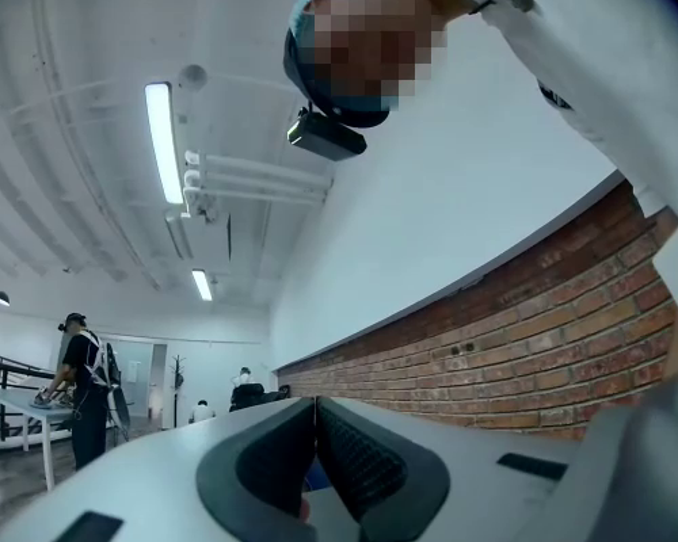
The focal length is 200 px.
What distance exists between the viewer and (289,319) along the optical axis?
3.061 m

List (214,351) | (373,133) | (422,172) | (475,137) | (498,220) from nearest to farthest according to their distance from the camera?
(498,220), (475,137), (422,172), (373,133), (214,351)

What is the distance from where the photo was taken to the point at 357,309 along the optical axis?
134.9 centimetres

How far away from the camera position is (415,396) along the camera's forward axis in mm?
933

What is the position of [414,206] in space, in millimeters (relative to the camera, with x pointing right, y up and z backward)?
(380, 329, -1016)

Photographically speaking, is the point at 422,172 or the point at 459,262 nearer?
the point at 459,262

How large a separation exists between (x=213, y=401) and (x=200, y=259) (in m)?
3.540

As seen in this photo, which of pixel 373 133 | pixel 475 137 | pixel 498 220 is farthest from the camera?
pixel 373 133

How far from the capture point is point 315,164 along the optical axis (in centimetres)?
233.6

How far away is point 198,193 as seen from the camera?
5.700 ft

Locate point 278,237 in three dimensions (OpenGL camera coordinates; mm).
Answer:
(-956, 548, -3196)

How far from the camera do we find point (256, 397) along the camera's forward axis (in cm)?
257.0

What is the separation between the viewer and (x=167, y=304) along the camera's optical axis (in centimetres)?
430.2

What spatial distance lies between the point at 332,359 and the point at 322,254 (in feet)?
3.499

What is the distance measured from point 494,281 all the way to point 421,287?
0.307 meters

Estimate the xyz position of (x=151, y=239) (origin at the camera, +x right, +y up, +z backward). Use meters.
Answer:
(-3.439, 0.714, -2.928)

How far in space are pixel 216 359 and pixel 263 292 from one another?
6.995ft

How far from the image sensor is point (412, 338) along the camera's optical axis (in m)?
1.050

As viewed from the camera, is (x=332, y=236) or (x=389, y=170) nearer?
(x=389, y=170)

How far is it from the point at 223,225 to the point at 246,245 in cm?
123.2

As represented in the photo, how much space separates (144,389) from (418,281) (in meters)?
7.980

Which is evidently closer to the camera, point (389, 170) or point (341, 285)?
point (389, 170)

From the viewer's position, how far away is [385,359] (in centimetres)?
120.6
